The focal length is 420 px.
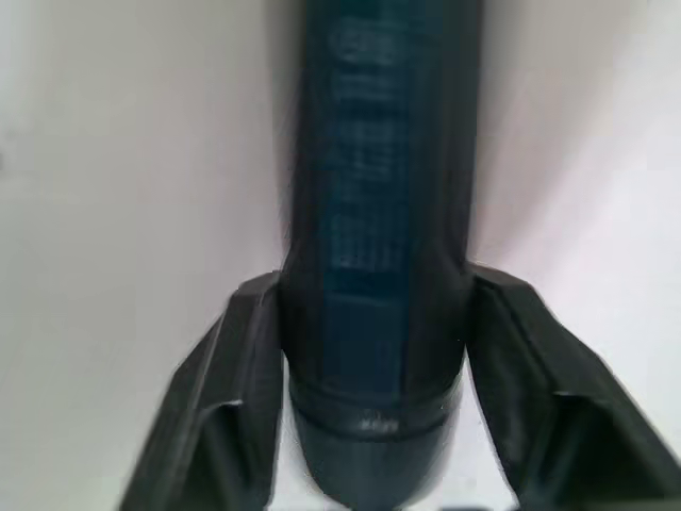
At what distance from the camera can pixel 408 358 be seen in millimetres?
74

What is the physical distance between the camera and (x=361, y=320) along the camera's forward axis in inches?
2.84

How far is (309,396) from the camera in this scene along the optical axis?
0.079 meters

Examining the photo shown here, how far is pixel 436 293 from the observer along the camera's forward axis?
73mm

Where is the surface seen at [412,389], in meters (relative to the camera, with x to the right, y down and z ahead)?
(0.013, 0.025, 0.076)

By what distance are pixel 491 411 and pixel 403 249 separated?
0.114 feet

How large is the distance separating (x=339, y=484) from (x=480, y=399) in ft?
0.109

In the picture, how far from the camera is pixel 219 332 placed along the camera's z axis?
6.8cm

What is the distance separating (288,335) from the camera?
80 mm

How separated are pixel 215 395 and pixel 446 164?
0.051 metres

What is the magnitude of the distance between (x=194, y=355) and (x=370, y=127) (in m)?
0.045

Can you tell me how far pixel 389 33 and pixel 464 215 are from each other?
0.122ft

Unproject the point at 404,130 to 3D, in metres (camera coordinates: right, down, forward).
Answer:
(0.010, -0.019, 0.064)

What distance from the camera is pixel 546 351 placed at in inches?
2.47

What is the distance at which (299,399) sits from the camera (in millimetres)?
82

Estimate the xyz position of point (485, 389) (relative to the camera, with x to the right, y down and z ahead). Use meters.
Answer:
(0.027, 0.025, 0.077)

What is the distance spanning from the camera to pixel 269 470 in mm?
74

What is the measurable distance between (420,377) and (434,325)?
0.010 metres
